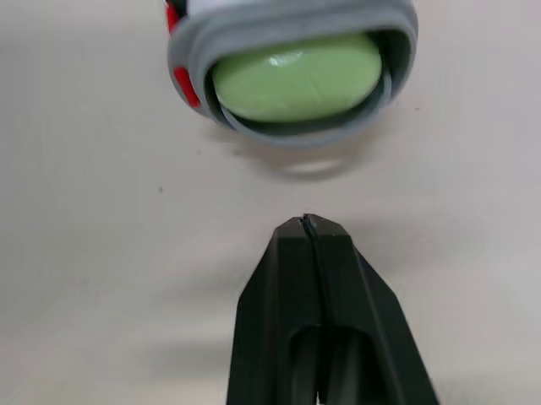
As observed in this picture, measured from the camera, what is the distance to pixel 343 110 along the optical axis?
96 millimetres

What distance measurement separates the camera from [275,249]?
7.3 cm

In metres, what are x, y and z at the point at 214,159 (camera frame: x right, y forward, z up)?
(-0.024, 0.135, 0.018)

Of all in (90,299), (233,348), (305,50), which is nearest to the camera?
(233,348)

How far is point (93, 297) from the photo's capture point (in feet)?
0.396

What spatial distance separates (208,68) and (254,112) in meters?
0.017

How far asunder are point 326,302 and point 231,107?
6.0 centimetres

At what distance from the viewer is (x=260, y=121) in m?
0.102

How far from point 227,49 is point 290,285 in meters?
0.059

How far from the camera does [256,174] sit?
13.5 centimetres

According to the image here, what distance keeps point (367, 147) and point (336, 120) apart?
1.63 inches

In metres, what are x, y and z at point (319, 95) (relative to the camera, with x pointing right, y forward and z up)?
(0.013, 0.090, 0.030)

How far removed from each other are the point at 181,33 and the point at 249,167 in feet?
0.196

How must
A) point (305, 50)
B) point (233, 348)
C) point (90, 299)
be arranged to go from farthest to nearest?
1. point (90, 299)
2. point (305, 50)
3. point (233, 348)

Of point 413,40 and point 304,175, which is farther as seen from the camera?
point 304,175

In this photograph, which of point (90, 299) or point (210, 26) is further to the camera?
point (90, 299)

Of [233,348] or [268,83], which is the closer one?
[233,348]

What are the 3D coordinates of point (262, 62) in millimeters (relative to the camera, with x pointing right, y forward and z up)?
(-3, 86, 37)

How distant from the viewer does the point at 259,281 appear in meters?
0.070

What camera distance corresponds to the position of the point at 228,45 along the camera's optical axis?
0.082 m

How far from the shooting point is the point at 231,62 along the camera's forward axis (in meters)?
0.088

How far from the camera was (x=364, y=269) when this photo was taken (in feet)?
0.233
